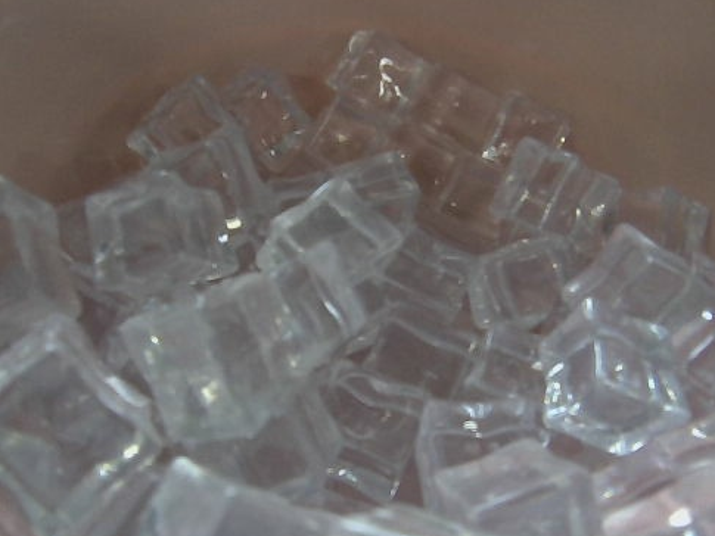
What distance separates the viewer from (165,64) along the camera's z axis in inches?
7.54

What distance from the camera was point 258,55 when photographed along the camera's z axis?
208 millimetres

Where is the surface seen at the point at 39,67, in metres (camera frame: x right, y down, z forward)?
(-0.075, -0.047, 0.159)

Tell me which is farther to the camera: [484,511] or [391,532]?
[484,511]

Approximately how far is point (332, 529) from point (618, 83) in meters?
0.166

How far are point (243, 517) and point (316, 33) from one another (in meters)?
0.161

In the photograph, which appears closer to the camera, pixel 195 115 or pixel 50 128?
pixel 50 128

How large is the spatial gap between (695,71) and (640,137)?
23 millimetres

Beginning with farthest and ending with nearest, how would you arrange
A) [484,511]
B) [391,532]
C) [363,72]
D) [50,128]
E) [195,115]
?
[363,72], [195,115], [50,128], [484,511], [391,532]

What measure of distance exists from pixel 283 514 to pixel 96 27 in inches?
5.30

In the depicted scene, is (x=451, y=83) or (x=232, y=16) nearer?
(x=232, y=16)

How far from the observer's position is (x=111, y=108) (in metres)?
0.183

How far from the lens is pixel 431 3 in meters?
0.208

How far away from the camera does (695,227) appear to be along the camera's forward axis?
0.194 m

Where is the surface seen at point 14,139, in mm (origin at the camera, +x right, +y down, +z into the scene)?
(-79, -30, 154)

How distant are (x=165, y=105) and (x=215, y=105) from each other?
0.014m

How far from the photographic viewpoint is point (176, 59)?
0.193 metres

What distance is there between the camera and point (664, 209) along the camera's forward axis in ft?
0.656

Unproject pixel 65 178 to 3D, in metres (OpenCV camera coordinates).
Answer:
(-0.075, -0.023, 0.173)

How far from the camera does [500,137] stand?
0.215 meters

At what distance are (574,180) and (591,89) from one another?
29 millimetres

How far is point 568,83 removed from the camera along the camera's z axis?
0.212m

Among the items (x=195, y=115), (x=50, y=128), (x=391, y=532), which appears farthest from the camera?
(x=195, y=115)
